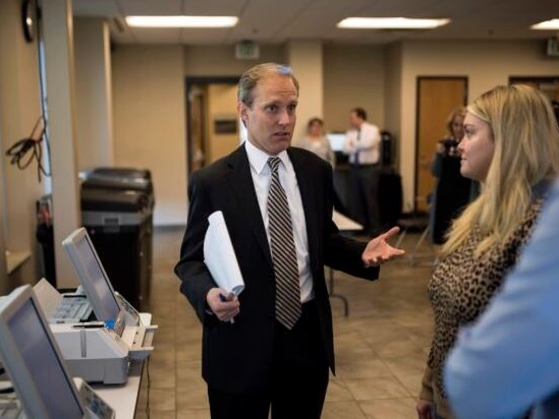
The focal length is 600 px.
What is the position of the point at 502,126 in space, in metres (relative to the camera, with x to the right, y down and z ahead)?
(0.54, -0.20, 1.46)

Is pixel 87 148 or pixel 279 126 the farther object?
pixel 87 148

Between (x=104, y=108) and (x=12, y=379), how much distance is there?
5877 mm

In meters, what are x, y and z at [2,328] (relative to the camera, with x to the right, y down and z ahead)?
(-0.48, 0.21, 1.04)

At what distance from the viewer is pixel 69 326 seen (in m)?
1.69

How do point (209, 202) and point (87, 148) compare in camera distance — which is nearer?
point (209, 202)

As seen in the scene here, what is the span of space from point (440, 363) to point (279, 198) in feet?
2.05

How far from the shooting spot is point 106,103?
6.56 metres

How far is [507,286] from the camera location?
2.29 feet

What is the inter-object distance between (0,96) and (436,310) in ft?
11.5

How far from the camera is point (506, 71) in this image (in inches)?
354

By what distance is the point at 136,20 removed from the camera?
6.91 metres

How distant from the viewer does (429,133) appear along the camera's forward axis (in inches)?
352

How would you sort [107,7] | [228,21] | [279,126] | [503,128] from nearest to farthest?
[503,128]
[279,126]
[107,7]
[228,21]

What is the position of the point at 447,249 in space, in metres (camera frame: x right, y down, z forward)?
(0.44, 0.10, 1.58)

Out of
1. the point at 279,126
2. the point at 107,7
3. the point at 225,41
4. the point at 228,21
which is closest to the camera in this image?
the point at 279,126

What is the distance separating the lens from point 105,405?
1427 mm

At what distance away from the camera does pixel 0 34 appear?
13.0 ft

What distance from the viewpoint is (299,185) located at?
1809 mm

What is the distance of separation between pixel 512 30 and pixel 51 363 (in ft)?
26.5

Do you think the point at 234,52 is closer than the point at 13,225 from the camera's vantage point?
No

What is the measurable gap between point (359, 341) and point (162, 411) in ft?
5.49

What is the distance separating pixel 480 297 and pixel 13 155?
11.4 feet
